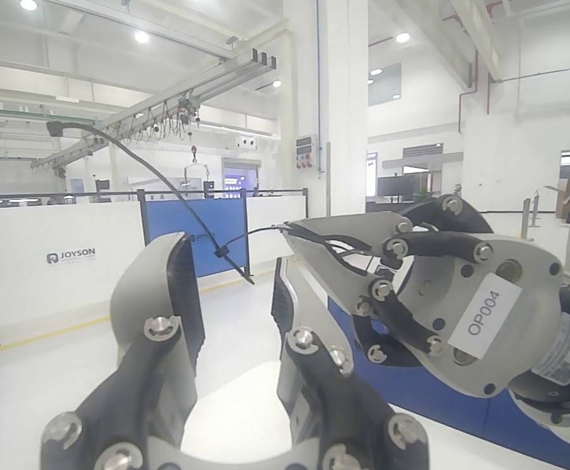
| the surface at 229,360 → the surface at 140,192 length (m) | 1.94 |
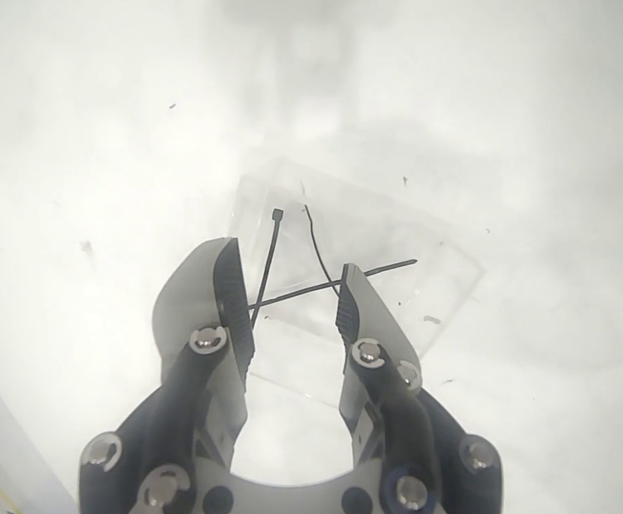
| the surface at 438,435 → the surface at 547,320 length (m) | 0.13 |
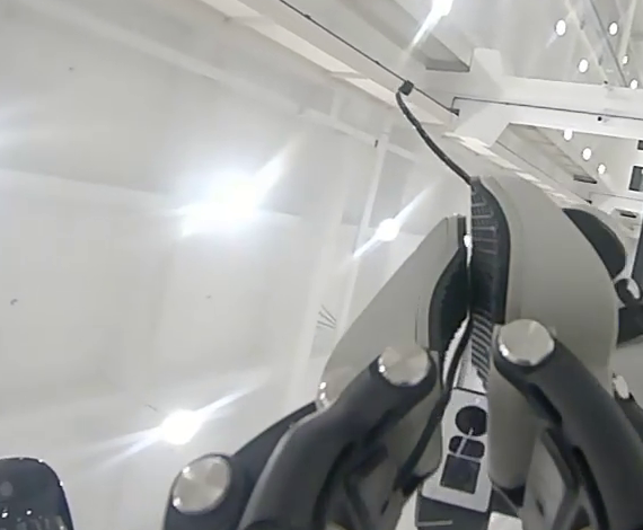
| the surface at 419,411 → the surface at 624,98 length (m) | 5.61 |
